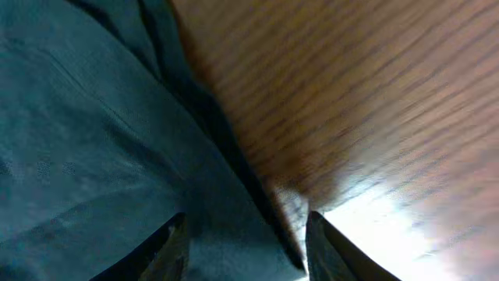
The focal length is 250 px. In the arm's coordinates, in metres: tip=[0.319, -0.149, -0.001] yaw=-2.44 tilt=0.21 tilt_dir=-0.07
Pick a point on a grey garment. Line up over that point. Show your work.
Grey garment: pixel (113, 161)
Going straight down, the gripper lands at: (249, 221)
Error right in the image ~ -0.055 m
Error up in the image ~ 0.023 m
Image right, in the arm's axes = (cos(yaw), sin(yaw)) = (cos(-2.44), sin(-2.44)) = (-0.764, -0.645)
Image up, in the arm's axes = (-sin(yaw), cos(yaw)) = (0.645, -0.764)
Move = error right * image right + error up * image up = -0.055 * (-0.764, -0.645) + 0.023 * (0.645, -0.764) = (0.057, 0.018) m
Goal = tip + move = (0.319, -0.149) + (0.057, 0.018) = (0.376, -0.131) m
Distance to move = sqrt(0.057**2 + 0.018**2) = 0.060 m
Lined up before the move (within 0.02 m)? 0.060 >= 0.02, so no
